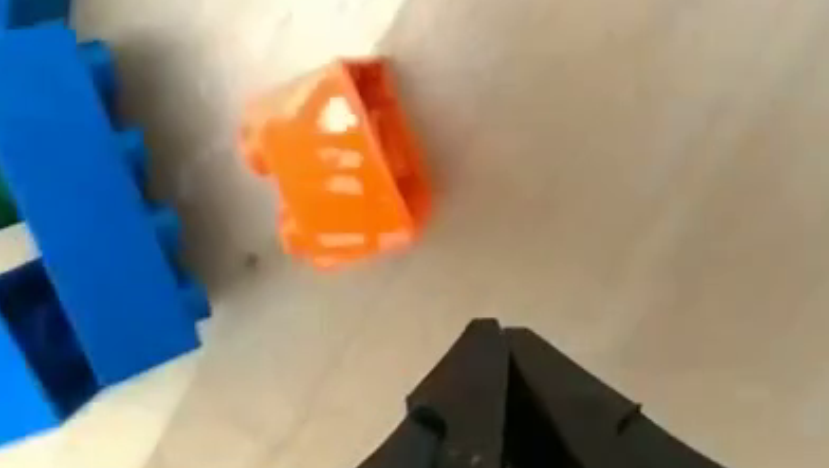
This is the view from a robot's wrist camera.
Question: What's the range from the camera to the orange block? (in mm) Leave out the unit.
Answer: 122

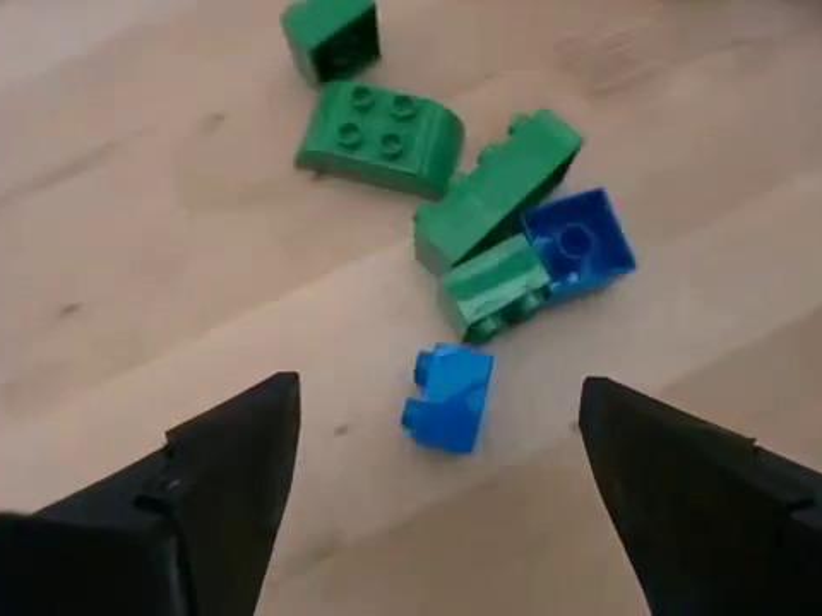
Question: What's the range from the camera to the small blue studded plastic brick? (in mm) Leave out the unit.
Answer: 170

